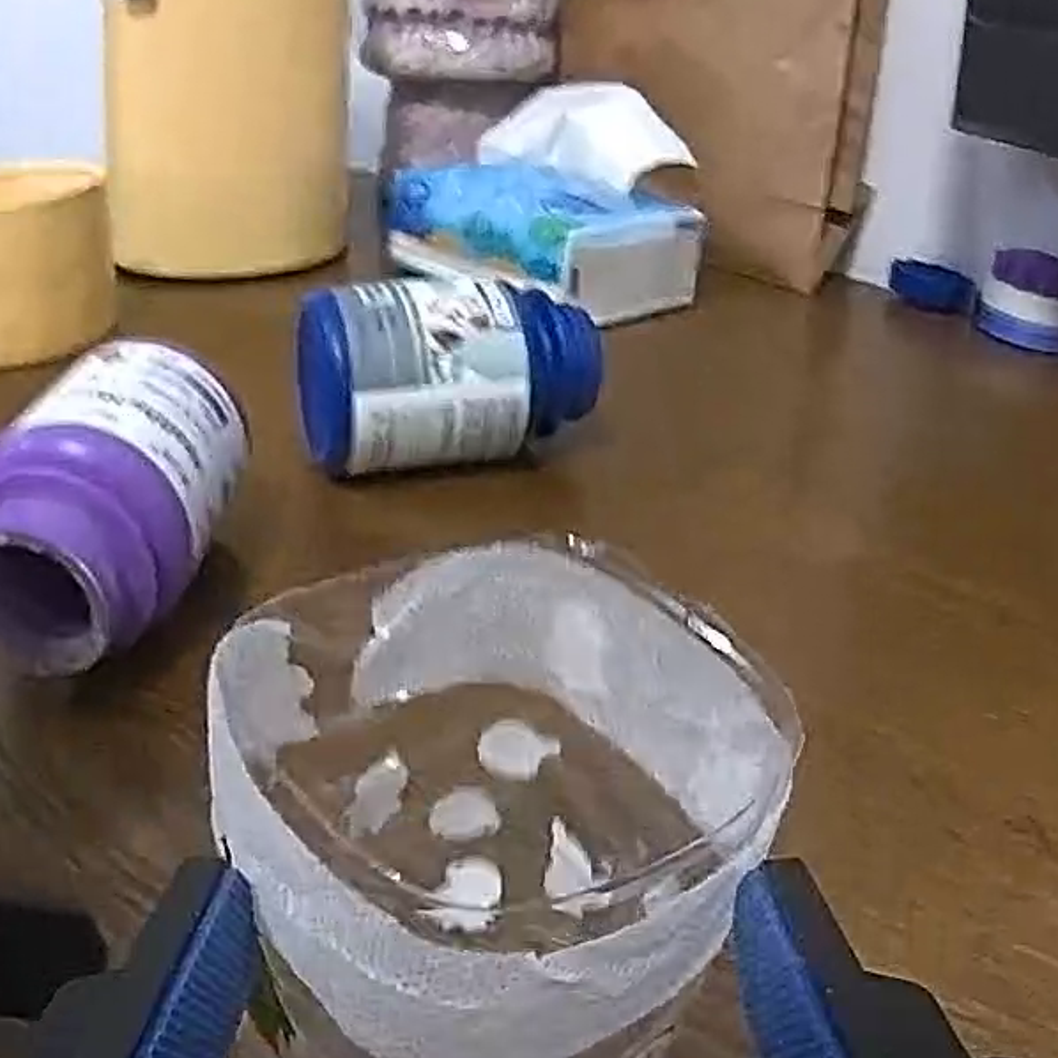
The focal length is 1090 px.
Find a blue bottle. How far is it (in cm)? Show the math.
Location: (406, 370)
Edges: (441, 281), (459, 464)
Span in the image = √((459 - 441)² + (464 - 281)²) = 184 px
Physical span ≈ 6.2 cm
Distance = focal length · physical span / span in the image = 1090 · 6.2 / 184 = 36.7 cm
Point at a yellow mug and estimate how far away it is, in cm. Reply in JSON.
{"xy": [13, 252], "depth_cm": 41.9}
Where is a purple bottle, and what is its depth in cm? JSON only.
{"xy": [91, 506], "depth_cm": 24.2}
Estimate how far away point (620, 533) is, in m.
0.347
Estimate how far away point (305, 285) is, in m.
0.549
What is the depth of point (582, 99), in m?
0.524
